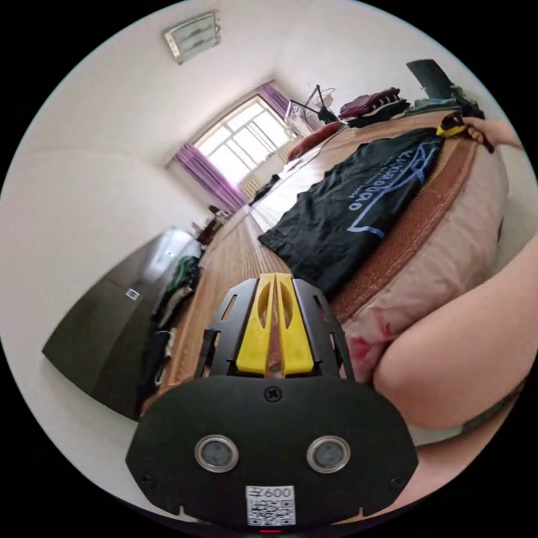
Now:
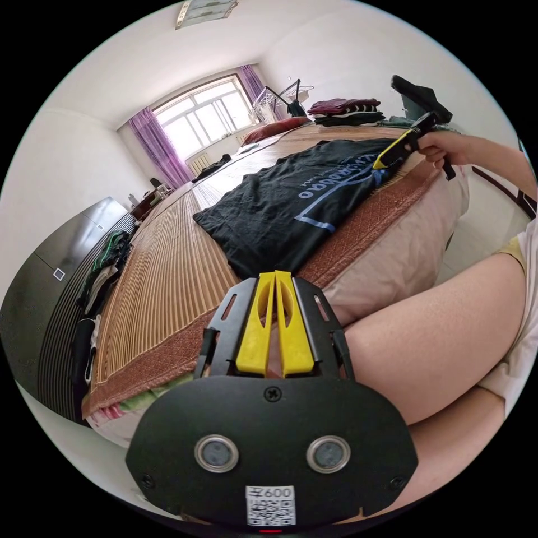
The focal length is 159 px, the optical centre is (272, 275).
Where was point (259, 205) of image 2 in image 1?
[315, 222]
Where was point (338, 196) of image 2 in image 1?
[385, 202]
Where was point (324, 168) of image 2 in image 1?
[368, 174]
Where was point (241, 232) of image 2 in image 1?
[302, 247]
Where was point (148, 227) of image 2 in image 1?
[215, 250]
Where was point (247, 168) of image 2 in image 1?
[298, 186]
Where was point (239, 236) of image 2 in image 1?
[300, 251]
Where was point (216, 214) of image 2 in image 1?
[278, 234]
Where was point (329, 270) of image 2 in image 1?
[385, 273]
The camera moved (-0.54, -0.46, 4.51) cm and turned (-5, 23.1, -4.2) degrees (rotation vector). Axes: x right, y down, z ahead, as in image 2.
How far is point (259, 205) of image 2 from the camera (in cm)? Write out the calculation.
Match in image 1: (315, 222)
Lens distortion: small
Without the rotation = (315, 222) rotated by (5, -23.1, 4.2) degrees = (254, 209)
Parallax in x = 254 - 259 = -5 px, too small to triangulate
Estimated depth ≈ 48.3 cm
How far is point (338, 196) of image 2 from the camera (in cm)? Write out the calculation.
Match in image 1: (385, 202)
Lens distortion: too large to triangulate
Estimated depth ≈ 35.3 cm
